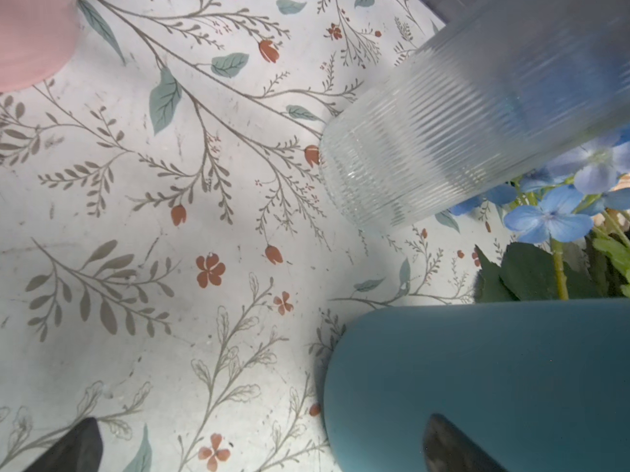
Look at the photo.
The surface at (625, 447) from the surface at (465, 28), distance (m)? Just the number.
0.149
Ranking the surface at (625, 447) and the surface at (465, 28) by distance from the camera, which comes out farther?
surface at (465, 28)
Check the photo: how much farther is the surface at (189, 94) than the surface at (537, 344) (m)? Just the number.
0.062
the surface at (592, 10) or the surface at (469, 134) nearer to camera
surface at (592, 10)
How far from the camera would you say the surface at (246, 383) is (m)? Just the number.
0.157
